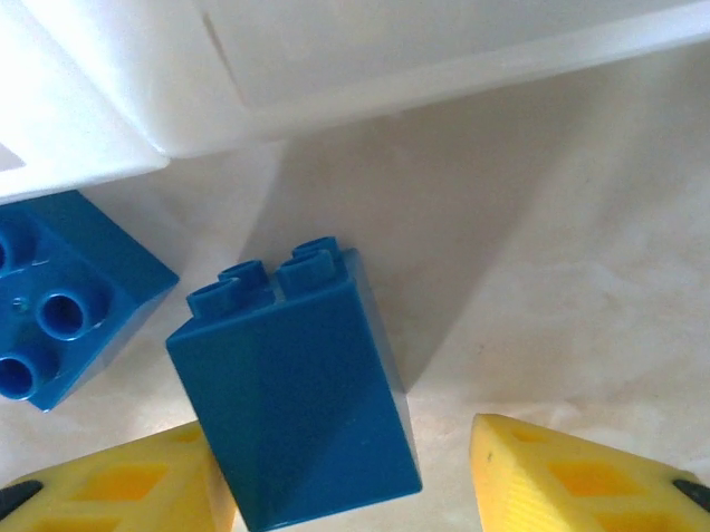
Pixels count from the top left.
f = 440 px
closer: point (276, 248) or the tall dark-blue brick at pixel (298, 388) ... The tall dark-blue brick at pixel (298, 388)
the square blue brick at pixel (60, 298) camera distance ... 8 centimeters
depth of point (508, 313) ... 10 centimeters
camera range to point (623, 501) ... 6 centimeters
point (351, 344) camera range ... 7 centimeters
